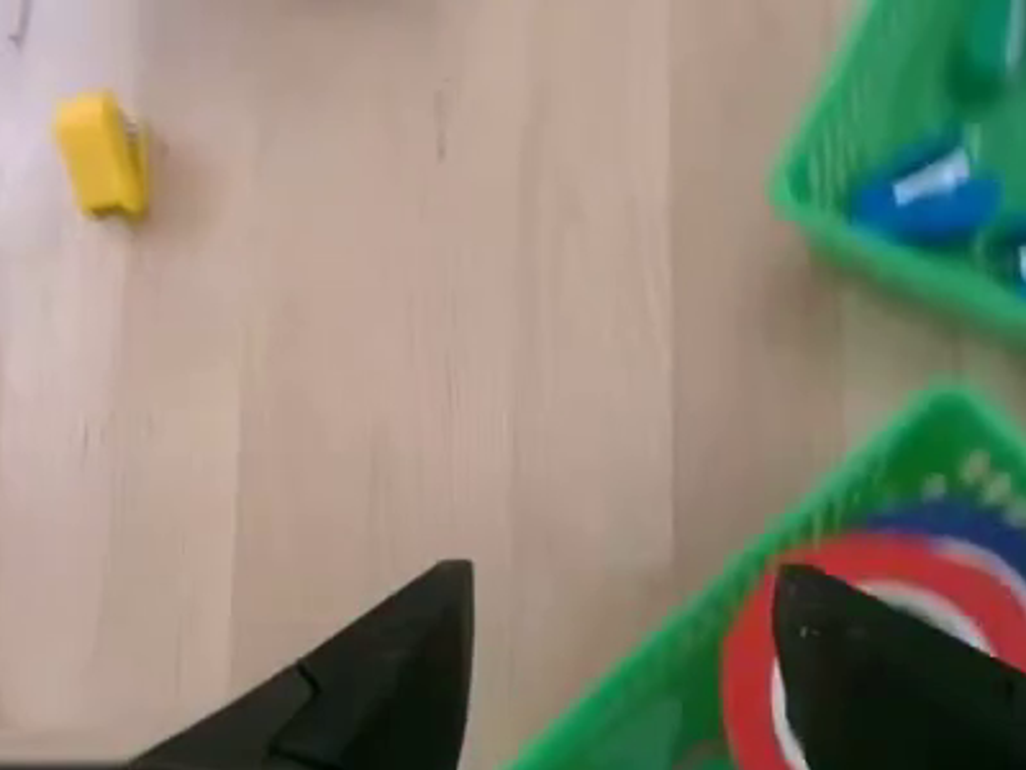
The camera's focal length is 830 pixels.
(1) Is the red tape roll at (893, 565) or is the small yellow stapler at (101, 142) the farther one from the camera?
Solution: the small yellow stapler
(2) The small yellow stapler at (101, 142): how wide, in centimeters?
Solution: approx. 2.5 centimeters
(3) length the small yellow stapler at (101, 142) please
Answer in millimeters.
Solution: approx. 39 millimeters
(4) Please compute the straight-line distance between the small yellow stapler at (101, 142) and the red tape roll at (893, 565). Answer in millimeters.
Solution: approx. 269 millimeters
